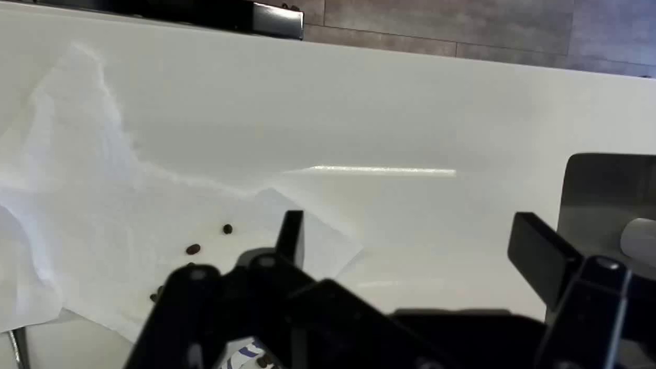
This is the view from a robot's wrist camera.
measured depth of pixel <537, 155>	39.4 cm.
estimated depth of pixel <353, 281>	36.8 cm.
front-most of pixel <520, 261>, pixel <403, 228>	Pixel <520, 261>.
greater camera distance (pixel <8, 346>, pixel <373, 20>)	Pixel <373, 20>.
pixel <185, 235> z distance from camera	32.3 cm.
pixel <8, 346> distance from pixel <373, 20>	118.7 cm.
